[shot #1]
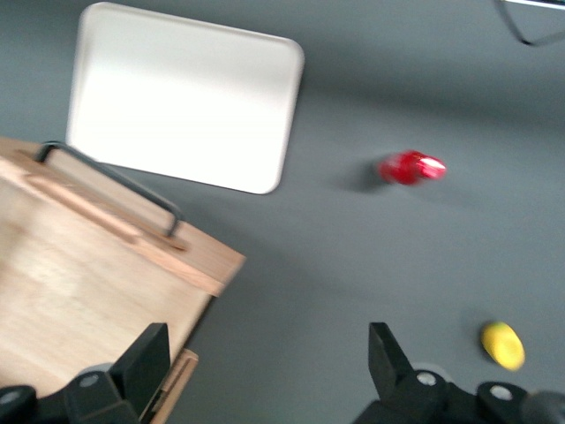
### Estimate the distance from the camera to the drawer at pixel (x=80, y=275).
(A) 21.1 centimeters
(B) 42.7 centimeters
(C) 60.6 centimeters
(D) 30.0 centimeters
B

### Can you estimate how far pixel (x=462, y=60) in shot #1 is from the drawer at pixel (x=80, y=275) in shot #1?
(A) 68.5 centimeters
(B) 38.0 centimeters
A

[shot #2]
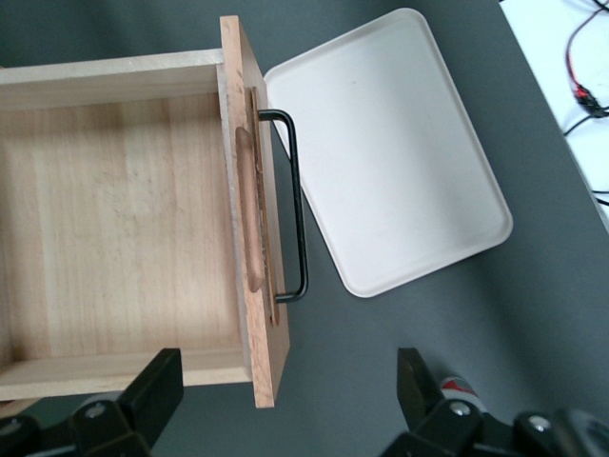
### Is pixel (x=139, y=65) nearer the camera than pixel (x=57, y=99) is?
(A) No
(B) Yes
B

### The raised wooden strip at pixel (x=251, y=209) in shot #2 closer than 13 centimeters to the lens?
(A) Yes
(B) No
B

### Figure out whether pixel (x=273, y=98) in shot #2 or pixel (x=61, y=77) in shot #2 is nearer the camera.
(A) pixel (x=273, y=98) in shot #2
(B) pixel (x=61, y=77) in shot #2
B

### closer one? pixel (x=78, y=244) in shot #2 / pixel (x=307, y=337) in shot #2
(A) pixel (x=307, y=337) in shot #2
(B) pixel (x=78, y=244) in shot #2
B

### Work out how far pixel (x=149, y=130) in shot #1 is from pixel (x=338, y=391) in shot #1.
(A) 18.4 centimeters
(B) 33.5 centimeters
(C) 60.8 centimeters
C

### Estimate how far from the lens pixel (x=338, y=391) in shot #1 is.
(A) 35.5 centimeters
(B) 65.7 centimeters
B

